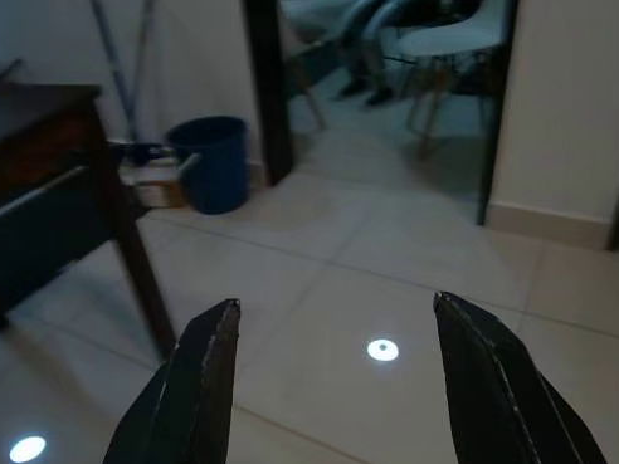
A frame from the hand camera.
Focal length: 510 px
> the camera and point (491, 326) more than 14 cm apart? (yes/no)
No
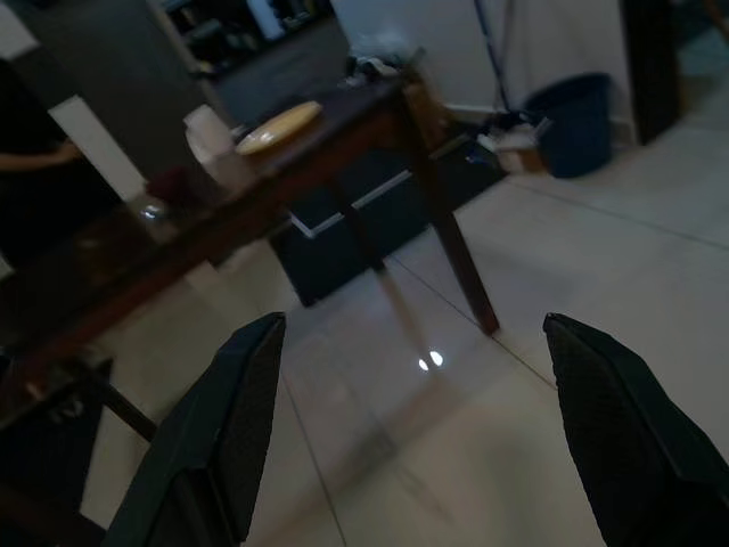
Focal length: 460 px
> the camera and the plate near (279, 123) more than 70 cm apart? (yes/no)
Yes
